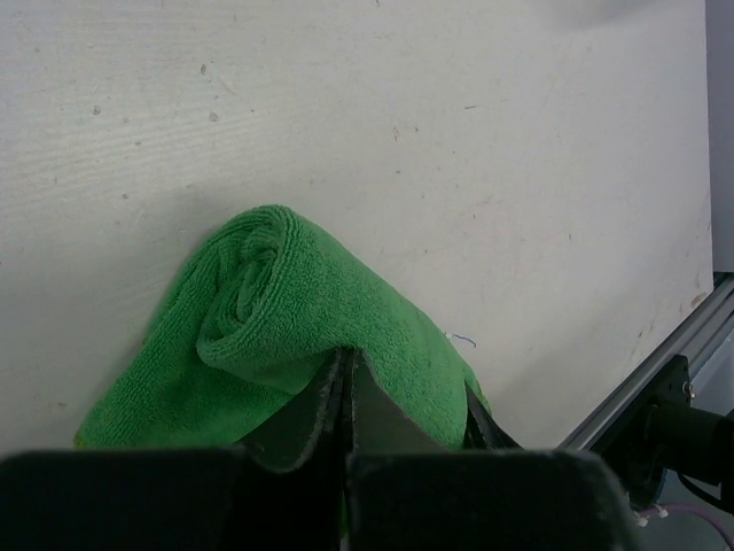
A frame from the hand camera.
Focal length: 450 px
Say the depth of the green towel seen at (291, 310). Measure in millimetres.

about 129mm

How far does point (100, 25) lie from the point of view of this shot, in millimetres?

about 158mm

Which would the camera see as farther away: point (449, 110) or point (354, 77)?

point (449, 110)

